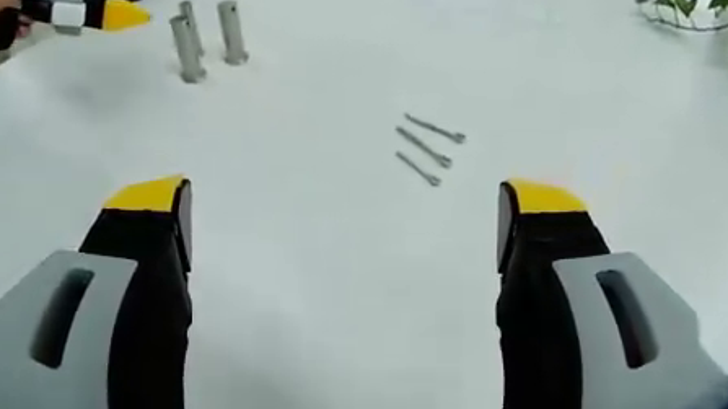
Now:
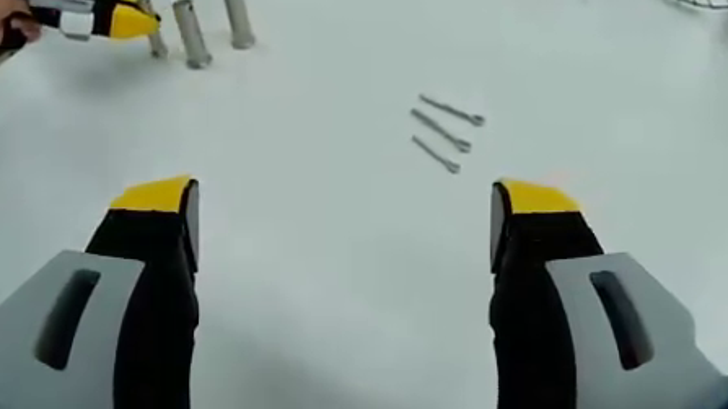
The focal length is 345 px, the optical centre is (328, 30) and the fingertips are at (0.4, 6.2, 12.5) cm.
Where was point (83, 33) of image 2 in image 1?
[75, 25]
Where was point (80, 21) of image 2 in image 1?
[72, 13]
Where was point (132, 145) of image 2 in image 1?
[124, 153]
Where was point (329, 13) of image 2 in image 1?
[320, 33]
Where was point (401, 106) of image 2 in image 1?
[386, 124]
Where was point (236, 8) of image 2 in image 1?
[231, 26]
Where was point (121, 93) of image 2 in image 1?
[114, 103]
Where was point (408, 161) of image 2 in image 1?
[392, 175]
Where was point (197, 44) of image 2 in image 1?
[192, 59]
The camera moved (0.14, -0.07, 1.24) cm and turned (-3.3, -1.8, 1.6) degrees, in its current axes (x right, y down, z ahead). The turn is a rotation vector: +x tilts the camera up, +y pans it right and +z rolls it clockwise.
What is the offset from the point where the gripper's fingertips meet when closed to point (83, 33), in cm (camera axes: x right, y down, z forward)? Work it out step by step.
In image 1: (75, 25)
Lens distortion: too large to triangulate
Estimated depth ≈ 24.7 cm
Right of the camera ≈ -21.4 cm
Down from the camera ≈ 0.2 cm
Offset = (right, down, depth) - fingertips = (-21.4, 0.2, 24.7) - (0.4, 6.2, 12.5) = (-21.8, -6.0, 12.2) cm
If I closed now, would that point be between the fingertips? no
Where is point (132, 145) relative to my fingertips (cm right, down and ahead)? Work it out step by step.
In image 1: (124, 153)
Lens distortion: too large to triangulate
Estimated depth ≈ 22.4 cm
Right of the camera ≈ -15.0 cm
Down from the camera ≈ 8.8 cm
Offset = (right, down, depth) - fingertips = (-15.0, 8.8, 22.4) - (0.4, 6.2, 12.5) = (-15.4, 2.6, 9.9) cm
If I closed now, would that point be between the fingertips? no
